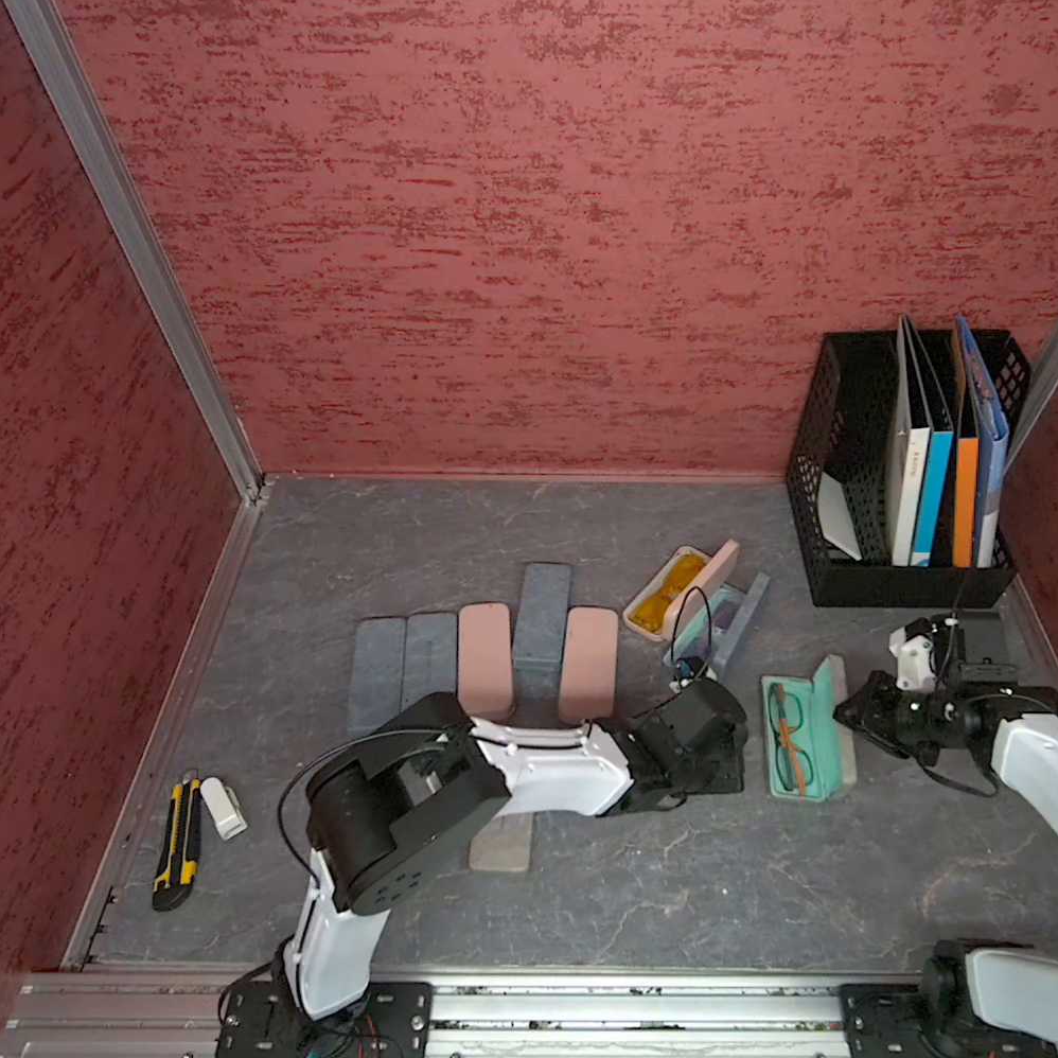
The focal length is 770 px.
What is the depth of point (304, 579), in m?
1.107
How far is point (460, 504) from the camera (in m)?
1.205
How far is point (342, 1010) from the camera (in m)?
0.640
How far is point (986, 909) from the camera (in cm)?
83.3
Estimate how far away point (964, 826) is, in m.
0.890
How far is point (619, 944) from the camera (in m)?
0.807
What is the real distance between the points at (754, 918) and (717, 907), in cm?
4.0
